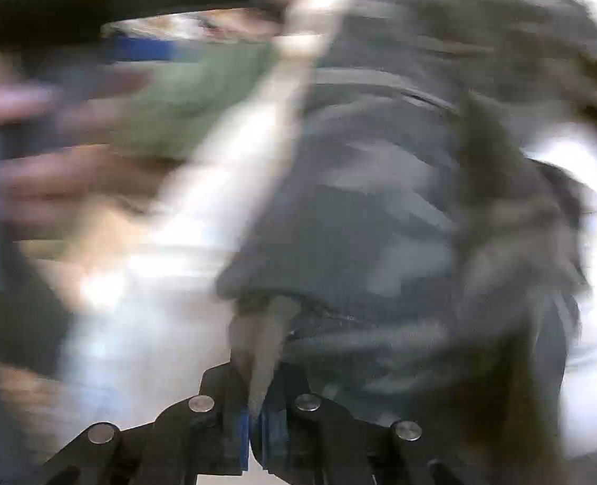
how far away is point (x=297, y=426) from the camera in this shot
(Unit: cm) Depth: 8 cm.
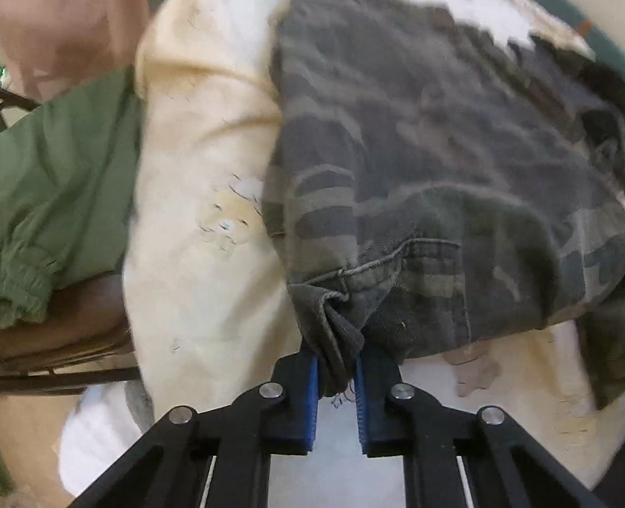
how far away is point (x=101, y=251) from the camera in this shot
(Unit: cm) Depth: 20 cm.
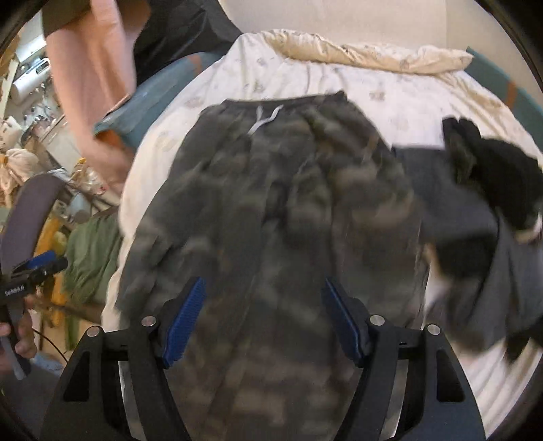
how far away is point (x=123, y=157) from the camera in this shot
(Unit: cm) Depth: 62 cm.
